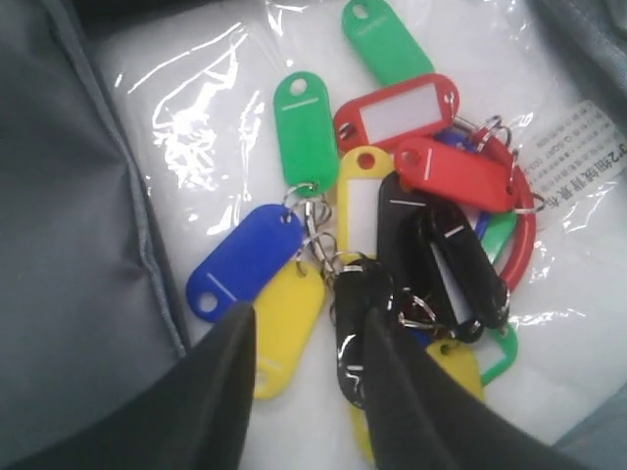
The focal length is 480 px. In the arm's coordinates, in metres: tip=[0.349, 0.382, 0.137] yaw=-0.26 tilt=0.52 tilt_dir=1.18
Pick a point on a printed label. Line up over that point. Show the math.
Printed label: pixel (588, 147)
Where the gripper would land: (297, 328)
Offset right in the image ≈ 0.105 m
Offset up in the image ≈ 0.067 m
Image right, in the arm's axes = (cos(yaw), sin(yaw)) = (cos(-0.26), sin(-0.26)) = (0.966, -0.257)
Image up, in the arm's axes = (-sin(yaw), cos(yaw)) = (0.257, 0.966)
Move = offset right × image right + offset up × image up = 0.105 × (0.966, -0.257) + 0.067 × (0.257, 0.966) = (0.119, 0.038) m
New position = tip + move = (0.349, 0.382) + (0.119, 0.038) = (0.468, 0.420) m
Length of the move = √(0.119² + 0.038²) = 0.125 m
Lined up to begin with (within 0.02 m)? 0.125 ≥ 0.02, so no
